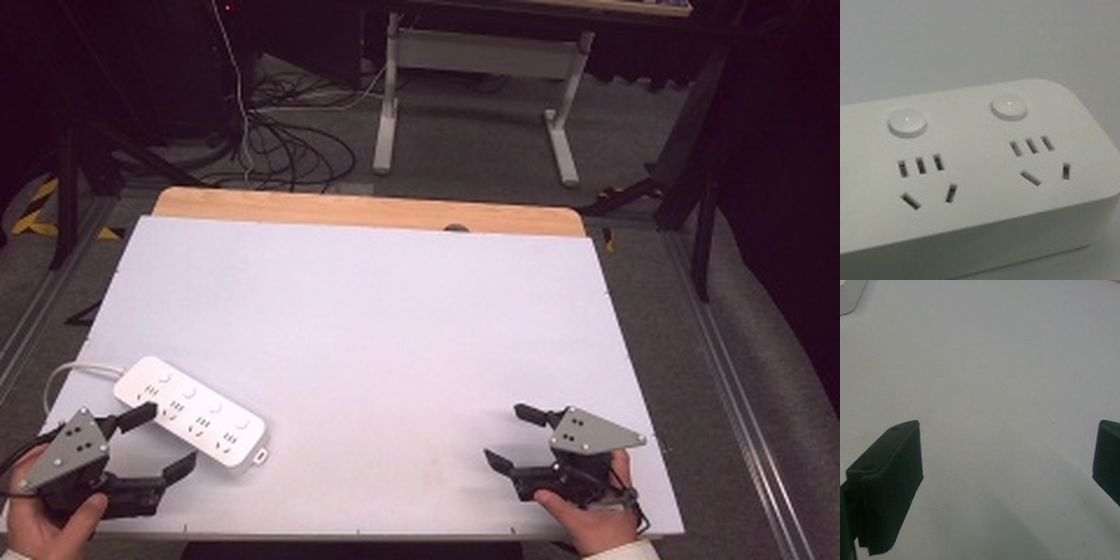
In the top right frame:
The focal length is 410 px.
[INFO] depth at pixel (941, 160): 6 in.
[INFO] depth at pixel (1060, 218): 6 in.
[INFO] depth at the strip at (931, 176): 6 in.
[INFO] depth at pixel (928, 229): 5 in.
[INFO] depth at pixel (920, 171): 6 in.
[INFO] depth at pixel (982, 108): 7 in.
